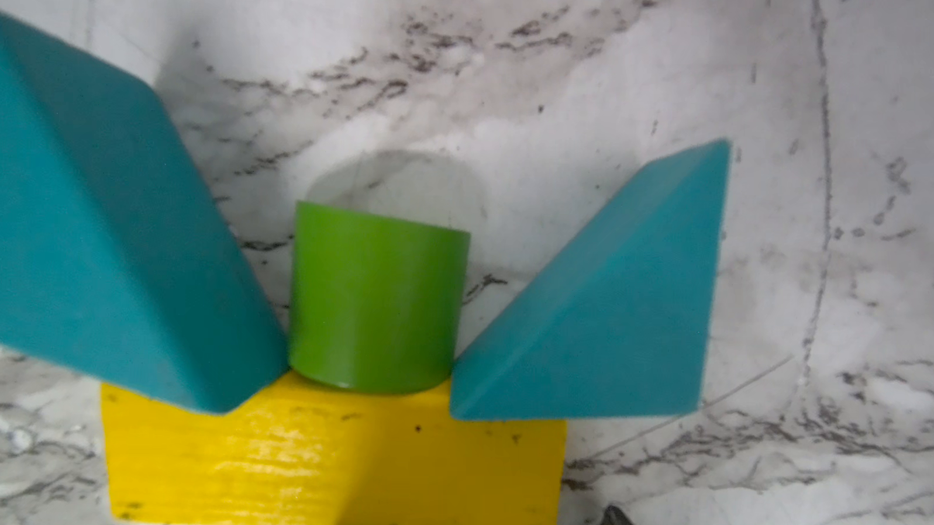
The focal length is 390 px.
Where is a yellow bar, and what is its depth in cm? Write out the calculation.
Pixel: (322, 459)
Opposite edges: (105, 441), (562, 463)
Size in the image = √((562 − 105)² + (463 − 441)²) = 458 px
Actual size ≈ 8.7 cm
Depth = focal length × actual size ÷ size in the image = 390 × 8.7 ÷ 458 = 7.4 cm
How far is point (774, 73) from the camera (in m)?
0.083
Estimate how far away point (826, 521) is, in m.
0.104
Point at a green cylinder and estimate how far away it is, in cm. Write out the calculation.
Pixel: (376, 269)
Opposite edges: (292, 290), (459, 315)
Size in the image = √((459 − 292)² + (315 − 290)²) = 169 px
Actual size ≈ 3.2 cm
Depth = focal length × actual size ÷ size in the image = 390 × 3.2 ÷ 169 = 7.4 cm
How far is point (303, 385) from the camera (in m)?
0.075
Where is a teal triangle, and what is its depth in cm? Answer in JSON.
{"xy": [96, 269], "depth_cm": 5.5}
